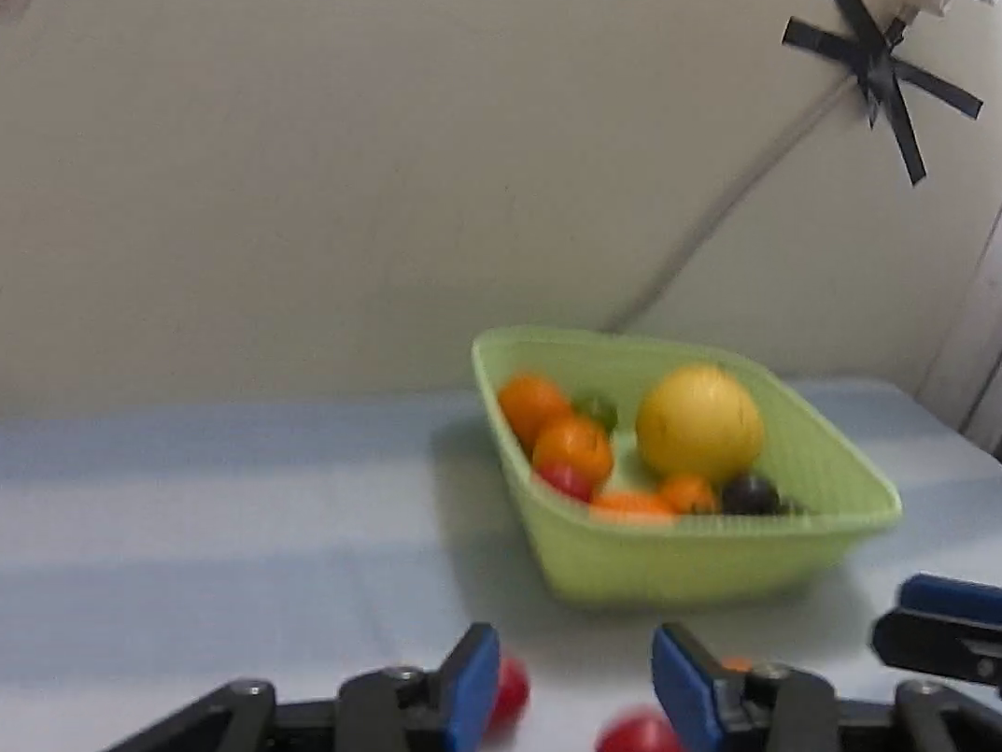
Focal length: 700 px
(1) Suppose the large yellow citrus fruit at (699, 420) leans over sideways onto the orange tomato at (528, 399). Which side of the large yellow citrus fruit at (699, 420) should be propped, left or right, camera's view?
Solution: left
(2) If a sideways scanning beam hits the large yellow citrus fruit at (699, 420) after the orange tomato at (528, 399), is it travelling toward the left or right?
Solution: right
